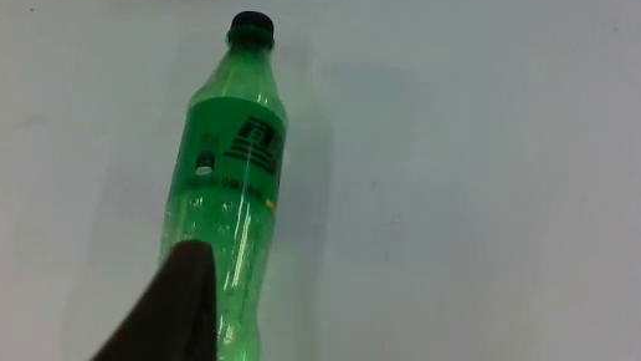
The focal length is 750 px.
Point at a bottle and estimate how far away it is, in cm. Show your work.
Position in the image: (224, 183)
Endpoints: (172, 178), (277, 191)
Size in pixels = √((277 - 172)² + (191 - 178)²) = 106 px
Actual size ≈ 5.7 cm
Distance from the camera = focal length · actual size / size in pixels = 750 · 5.7 / 106 = 40.3 cm
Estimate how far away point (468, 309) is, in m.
0.415
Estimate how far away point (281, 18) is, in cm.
54.6
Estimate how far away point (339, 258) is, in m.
0.433
